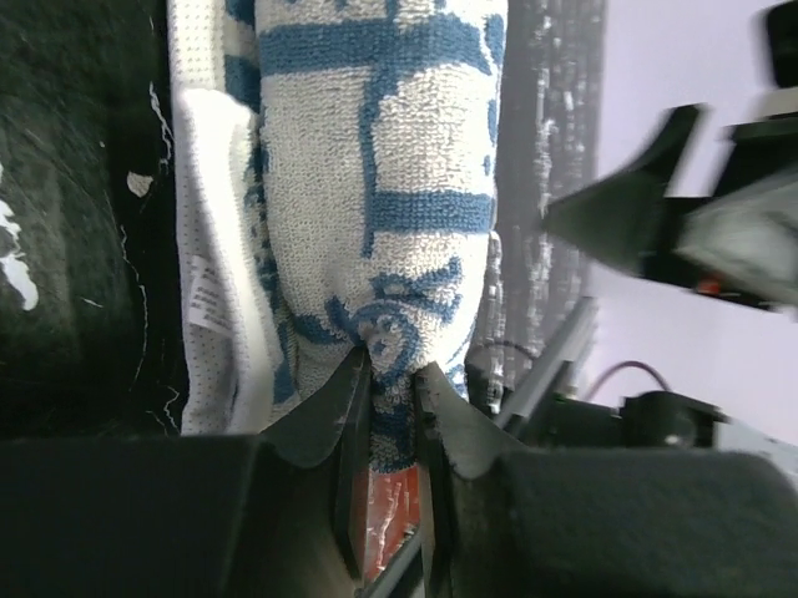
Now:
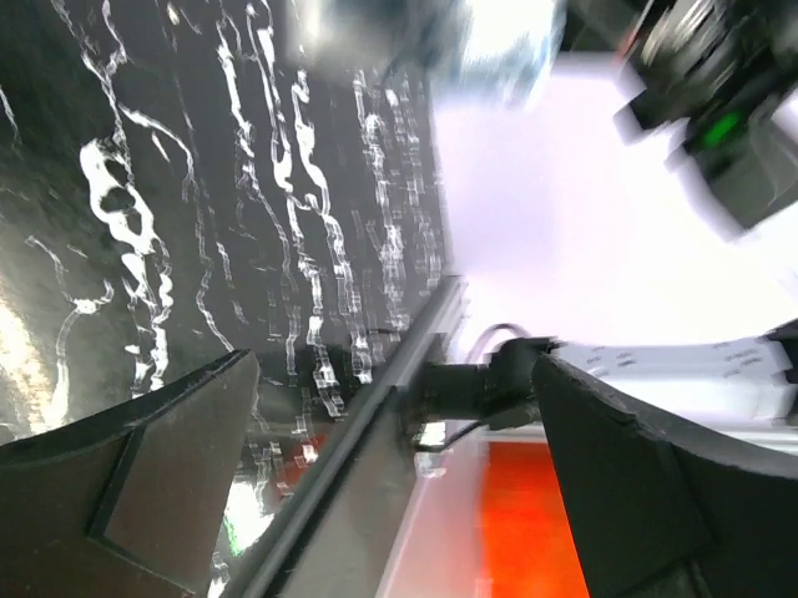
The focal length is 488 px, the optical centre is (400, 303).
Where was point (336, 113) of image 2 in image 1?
[517, 118]
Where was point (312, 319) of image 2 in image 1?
hidden
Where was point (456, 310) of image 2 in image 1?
[584, 335]
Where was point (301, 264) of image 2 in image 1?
hidden
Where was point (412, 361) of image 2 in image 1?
[537, 390]
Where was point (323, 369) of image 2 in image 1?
hidden
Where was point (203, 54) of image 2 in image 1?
hidden
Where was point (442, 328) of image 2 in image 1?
[569, 354]
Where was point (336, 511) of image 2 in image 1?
hidden
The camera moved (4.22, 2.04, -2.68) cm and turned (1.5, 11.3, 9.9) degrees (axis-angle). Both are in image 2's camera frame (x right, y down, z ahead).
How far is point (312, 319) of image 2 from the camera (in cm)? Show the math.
Same point in image 1: hidden, so can't triangulate
Depth by eye ~ 32.7 cm
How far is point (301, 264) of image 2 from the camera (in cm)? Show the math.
Same point in image 1: hidden, so can't triangulate
Depth by eye ~ 31.8 cm
